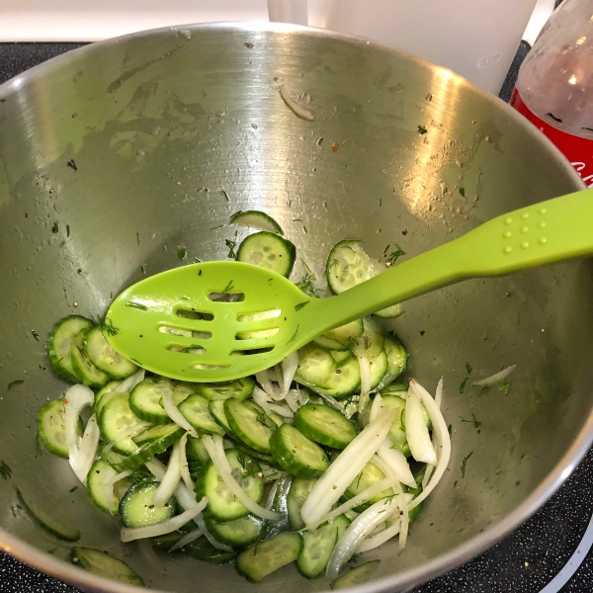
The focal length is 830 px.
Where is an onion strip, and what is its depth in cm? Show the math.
Pixel: (345, 469)
Edges: (304, 523), (393, 410)
Size in pixels = √((393 − 304)² + (523 − 410)²) = 144 px
True size ≈ 8.5 cm
Depth = focal length × true size ÷ size in pixels = 830 × 8.5 ÷ 144 = 49.0 cm
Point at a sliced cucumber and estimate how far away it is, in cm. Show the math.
Pixel: (221, 490)
Edges: (207, 513), (254, 460)
Size in pixels = √((254 − 207)² + (513 − 460)²) = 71 px
True size ≈ 4.1 cm
Depth = focal length × true size ÷ size in pixels = 830 × 4.1 ÷ 71 = 47.9 cm
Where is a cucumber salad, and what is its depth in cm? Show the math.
Pixel: (253, 443)
Edges: (51, 452), (446, 431)
Size in pixels = √((446 − 51)² + (452 − 431)²) = 396 px
True size ≈ 23.9 cm
Depth = focal length × true size ÷ size in pixels = 830 × 23.9 ÷ 396 = 50.1 cm
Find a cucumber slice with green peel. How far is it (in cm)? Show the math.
Pixel: (104, 565)
Edges: (71, 551), (143, 582)
Size in pixels = √((143 − 71)² + (582 − 551)²) = 78 px
True size ≈ 3.9 cm
Depth = focal length × true size ÷ size in pixels = 830 × 3.9 ÷ 78 = 41.5 cm
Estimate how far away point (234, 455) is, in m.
0.50
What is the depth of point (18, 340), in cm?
49.8
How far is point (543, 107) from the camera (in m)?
0.54
